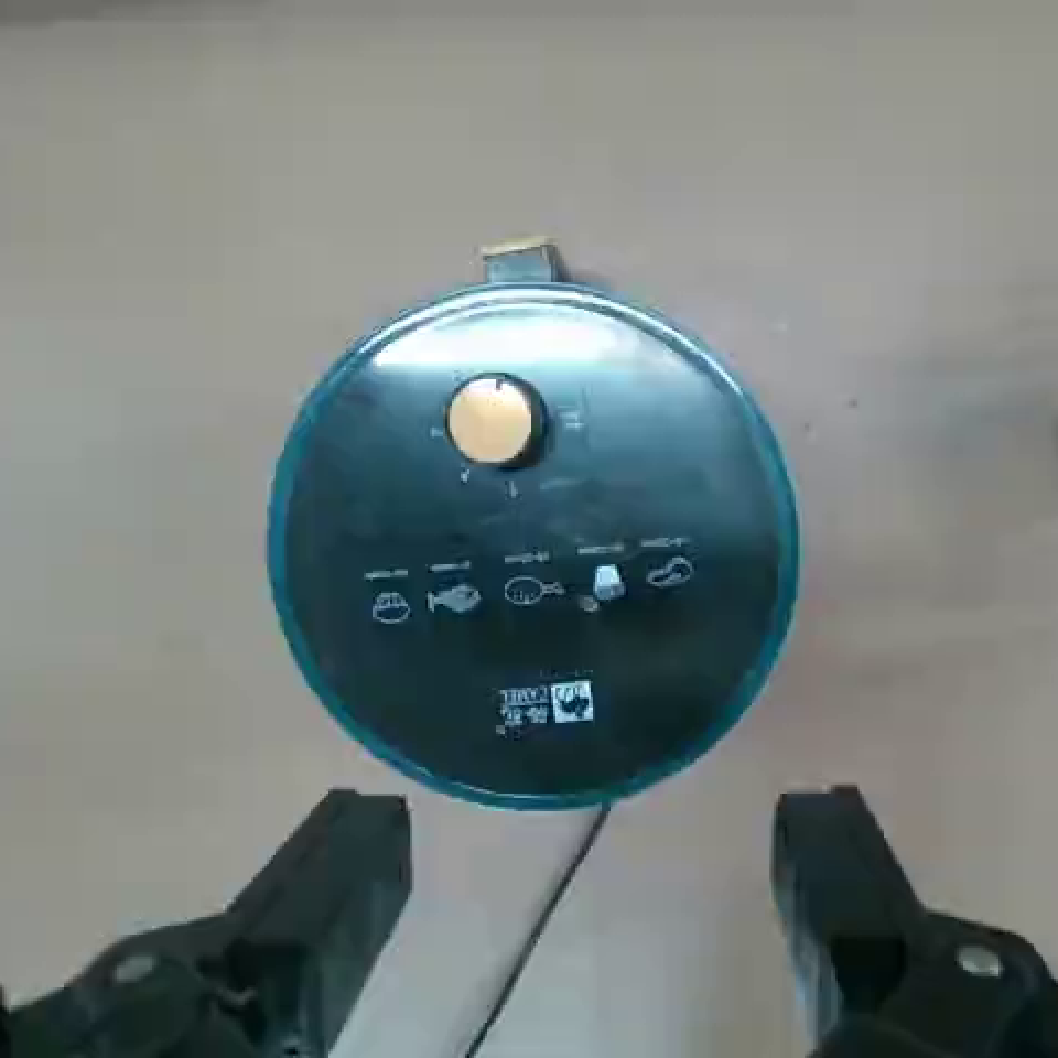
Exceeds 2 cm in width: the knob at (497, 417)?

yes

